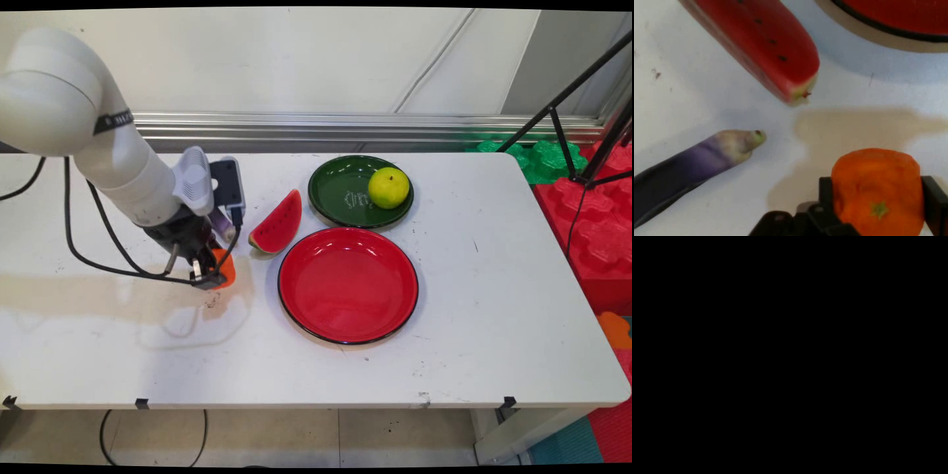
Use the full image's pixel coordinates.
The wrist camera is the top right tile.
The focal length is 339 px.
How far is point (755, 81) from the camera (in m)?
0.285
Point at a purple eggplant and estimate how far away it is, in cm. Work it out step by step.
Location: (687, 169)
Edges: (681, 151), (701, 183)
Size in the image = sqrt((701 - 681)**2 + (183 - 151)**2) = 38 px
Actual size ~ 3.0 cm
Depth = focal length * actual size / size in the image = 339 * 3.0 / 38 = 26.8 cm
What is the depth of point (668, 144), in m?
0.306
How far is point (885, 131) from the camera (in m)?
0.266
